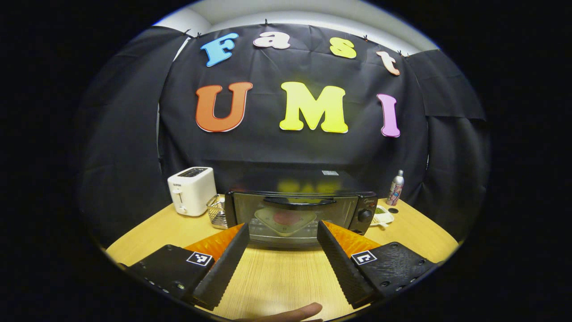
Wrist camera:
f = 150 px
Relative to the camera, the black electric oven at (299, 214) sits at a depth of 26.2 cm.
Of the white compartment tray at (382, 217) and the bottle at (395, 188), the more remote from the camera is the bottle.
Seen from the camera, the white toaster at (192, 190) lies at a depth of 37.9 cm.
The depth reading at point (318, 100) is 61.3 cm.
